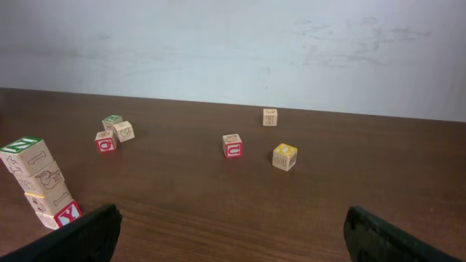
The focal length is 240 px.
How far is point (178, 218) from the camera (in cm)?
30.9
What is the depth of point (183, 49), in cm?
60.6
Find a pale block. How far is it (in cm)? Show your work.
Position in the image: (26, 156)
Endpoints: (17, 140), (34, 174)
Apparent span = √((34 − 17)² + (174 − 140)²) = 38 px
Actual span ≈ 4.2 cm
Distance from the camera = focal length × actual span ÷ apparent span = 240 × 4.2 ÷ 38 = 26.5 cm
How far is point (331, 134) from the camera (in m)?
0.495
